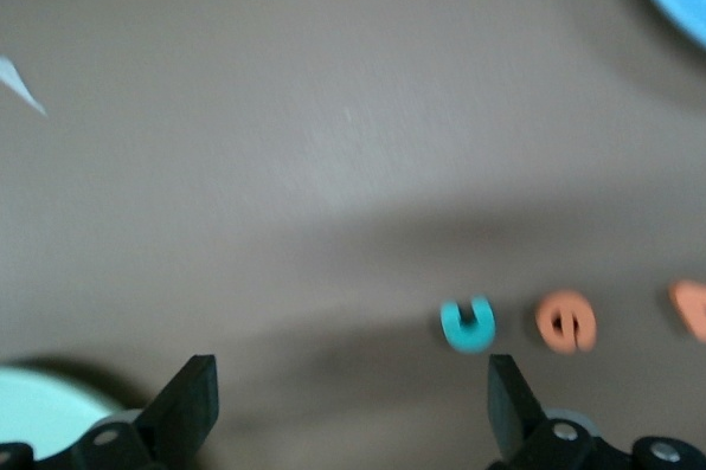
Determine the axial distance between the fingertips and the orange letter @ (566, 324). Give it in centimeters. 4.7 centimeters.
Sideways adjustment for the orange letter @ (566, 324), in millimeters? 95 millimeters right.
